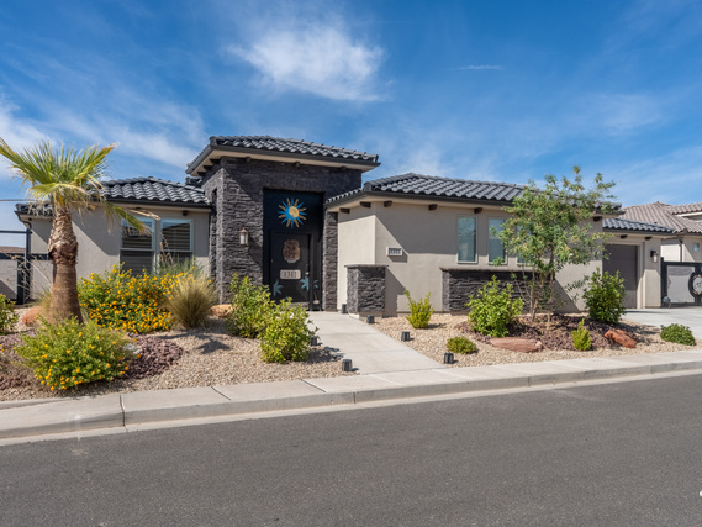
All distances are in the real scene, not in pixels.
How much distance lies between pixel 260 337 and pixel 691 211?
104 ft

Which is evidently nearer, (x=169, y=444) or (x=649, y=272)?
(x=169, y=444)

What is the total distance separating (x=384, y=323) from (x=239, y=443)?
7944 mm

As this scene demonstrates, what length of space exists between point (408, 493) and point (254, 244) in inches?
457

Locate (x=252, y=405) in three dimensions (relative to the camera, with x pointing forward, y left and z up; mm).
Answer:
(7426, 1313, -1888)

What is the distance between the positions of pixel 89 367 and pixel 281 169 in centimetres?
925

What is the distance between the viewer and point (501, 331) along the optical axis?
12263 mm

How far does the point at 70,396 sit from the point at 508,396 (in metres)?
6.24

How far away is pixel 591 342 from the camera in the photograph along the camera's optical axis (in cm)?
1240

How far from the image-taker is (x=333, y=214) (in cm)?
1644

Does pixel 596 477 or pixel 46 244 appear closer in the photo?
pixel 596 477

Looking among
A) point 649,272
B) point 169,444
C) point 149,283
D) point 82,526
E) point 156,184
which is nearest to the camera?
point 82,526

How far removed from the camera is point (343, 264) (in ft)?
52.8

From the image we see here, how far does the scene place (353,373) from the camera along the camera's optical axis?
9.52 meters

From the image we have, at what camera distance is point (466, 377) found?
9.29 metres

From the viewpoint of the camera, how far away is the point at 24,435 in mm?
6282

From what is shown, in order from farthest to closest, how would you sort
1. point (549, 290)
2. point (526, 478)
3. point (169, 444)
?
1. point (549, 290)
2. point (169, 444)
3. point (526, 478)

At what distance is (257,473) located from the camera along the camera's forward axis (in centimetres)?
506

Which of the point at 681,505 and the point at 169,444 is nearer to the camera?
the point at 681,505

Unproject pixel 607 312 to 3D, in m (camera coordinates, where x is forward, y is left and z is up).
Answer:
(13.83, -6.38, -1.23)

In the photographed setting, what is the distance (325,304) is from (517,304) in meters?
5.75

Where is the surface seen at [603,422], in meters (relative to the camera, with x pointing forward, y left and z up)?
(6.84, -3.11, -1.96)

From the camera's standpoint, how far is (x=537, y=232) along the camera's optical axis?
41.1ft
